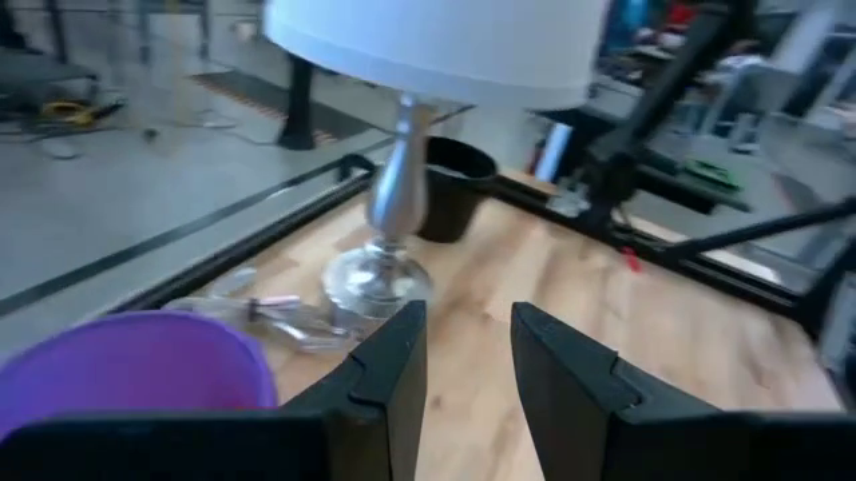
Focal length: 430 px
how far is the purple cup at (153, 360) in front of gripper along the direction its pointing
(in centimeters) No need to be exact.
15 cm.
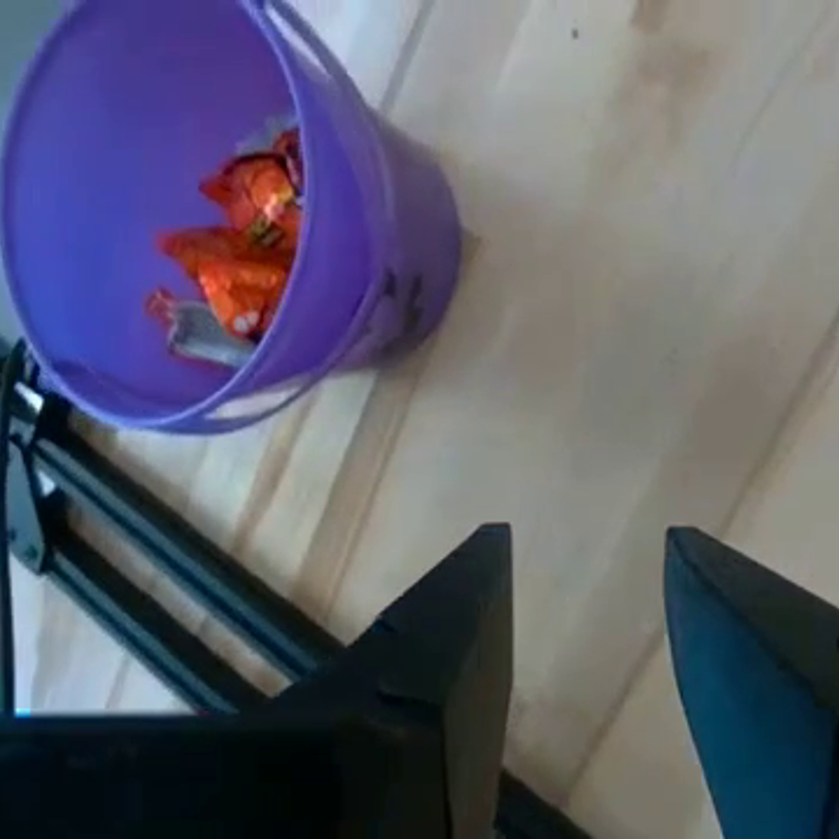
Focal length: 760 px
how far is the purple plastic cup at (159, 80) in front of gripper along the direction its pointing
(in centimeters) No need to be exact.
21 cm.
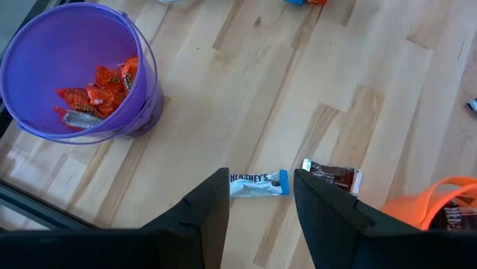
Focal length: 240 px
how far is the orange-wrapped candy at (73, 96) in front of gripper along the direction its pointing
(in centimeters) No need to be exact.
20 cm.
